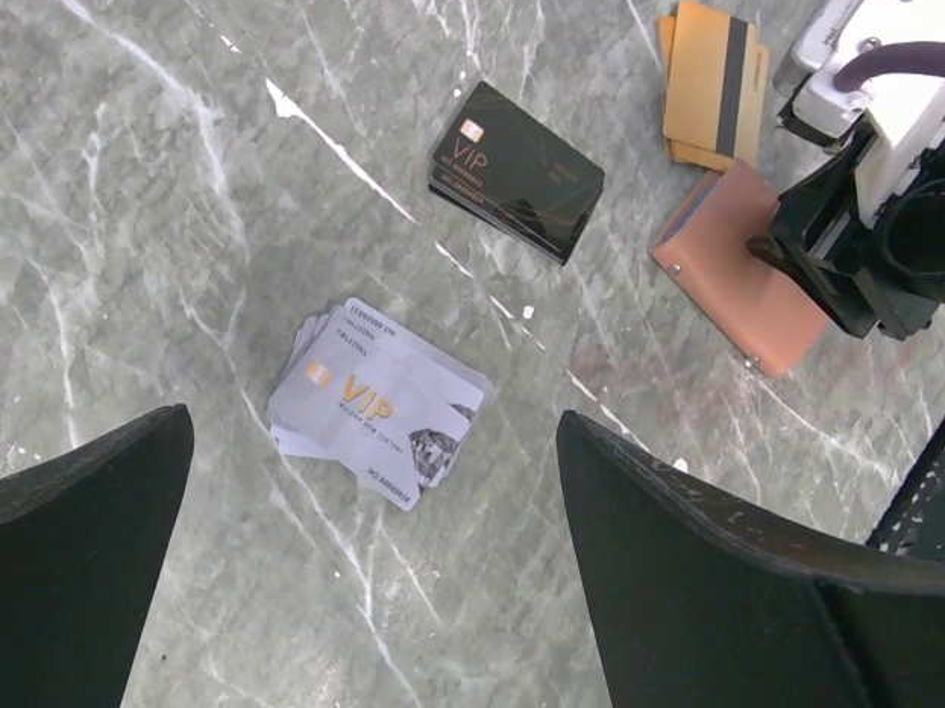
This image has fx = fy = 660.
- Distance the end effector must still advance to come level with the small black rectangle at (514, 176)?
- 20.7cm
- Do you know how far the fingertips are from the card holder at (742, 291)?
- 29.3cm
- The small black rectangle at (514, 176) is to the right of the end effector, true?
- yes
